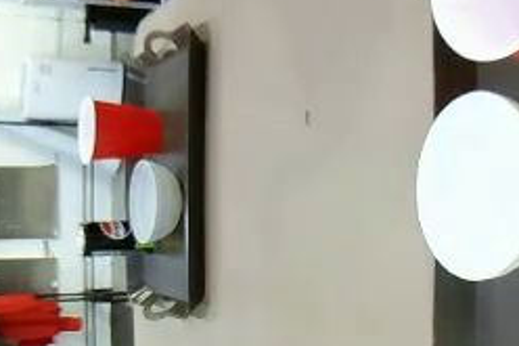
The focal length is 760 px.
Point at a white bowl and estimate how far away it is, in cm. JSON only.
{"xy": [492, 179], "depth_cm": 43.2}
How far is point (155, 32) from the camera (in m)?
1.05
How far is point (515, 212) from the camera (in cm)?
41.8
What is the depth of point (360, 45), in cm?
64.3
